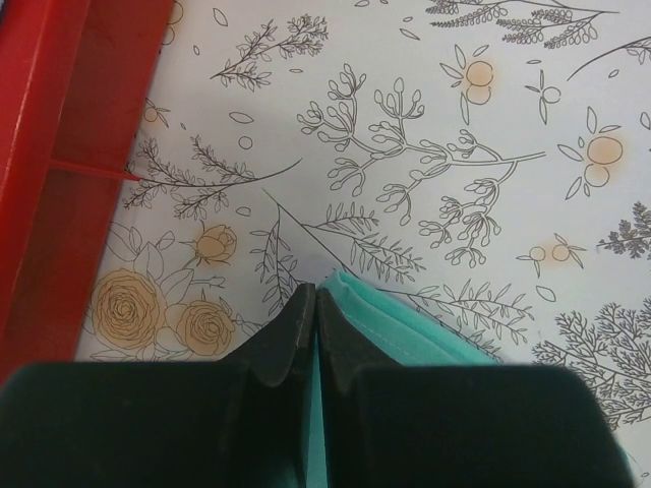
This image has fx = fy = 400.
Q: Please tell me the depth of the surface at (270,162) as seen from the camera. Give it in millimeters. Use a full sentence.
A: As far as I can tell, the surface at (270,162) is 176 mm from the camera.
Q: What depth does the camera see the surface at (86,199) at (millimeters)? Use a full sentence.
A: The surface at (86,199) is at a depth of 161 mm.
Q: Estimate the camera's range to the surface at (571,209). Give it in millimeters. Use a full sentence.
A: The surface at (571,209) lies at roughly 159 mm from the camera.
